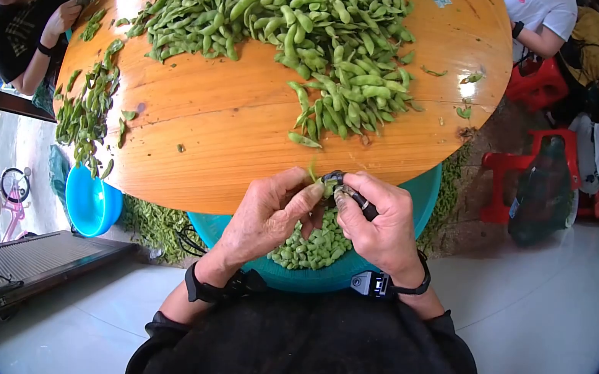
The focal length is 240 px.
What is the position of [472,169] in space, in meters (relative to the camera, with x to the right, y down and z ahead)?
(0.980, -0.085, 1.065)

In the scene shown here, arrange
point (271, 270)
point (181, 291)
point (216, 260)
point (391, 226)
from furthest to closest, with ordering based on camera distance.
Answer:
point (271, 270), point (181, 291), point (216, 260), point (391, 226)

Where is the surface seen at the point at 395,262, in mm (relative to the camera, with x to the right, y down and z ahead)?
(95, 75, 210)

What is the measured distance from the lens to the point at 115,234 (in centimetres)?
101.9

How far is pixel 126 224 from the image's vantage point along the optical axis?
1.029 metres

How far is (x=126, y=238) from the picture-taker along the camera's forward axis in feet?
3.383

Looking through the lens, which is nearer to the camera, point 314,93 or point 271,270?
point 314,93

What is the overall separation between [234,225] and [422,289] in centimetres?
23.4

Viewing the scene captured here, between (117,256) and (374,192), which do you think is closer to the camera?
(374,192)

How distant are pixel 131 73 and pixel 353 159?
0.379 meters

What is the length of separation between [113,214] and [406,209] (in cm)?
123.5

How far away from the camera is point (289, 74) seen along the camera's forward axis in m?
0.282

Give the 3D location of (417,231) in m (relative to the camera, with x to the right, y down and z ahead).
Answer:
(0.183, 0.071, 0.329)

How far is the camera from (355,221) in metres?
0.218

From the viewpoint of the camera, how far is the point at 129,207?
98.7 cm

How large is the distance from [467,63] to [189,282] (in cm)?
52.5

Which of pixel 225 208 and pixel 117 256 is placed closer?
pixel 225 208

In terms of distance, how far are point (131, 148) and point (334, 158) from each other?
297 mm

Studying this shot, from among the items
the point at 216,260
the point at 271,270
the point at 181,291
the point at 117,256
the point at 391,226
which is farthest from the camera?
the point at 117,256

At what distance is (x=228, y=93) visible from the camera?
0.931 ft

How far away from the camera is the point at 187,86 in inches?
11.20

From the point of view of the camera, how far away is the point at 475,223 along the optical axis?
1077 millimetres

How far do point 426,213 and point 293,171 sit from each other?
9.00 inches
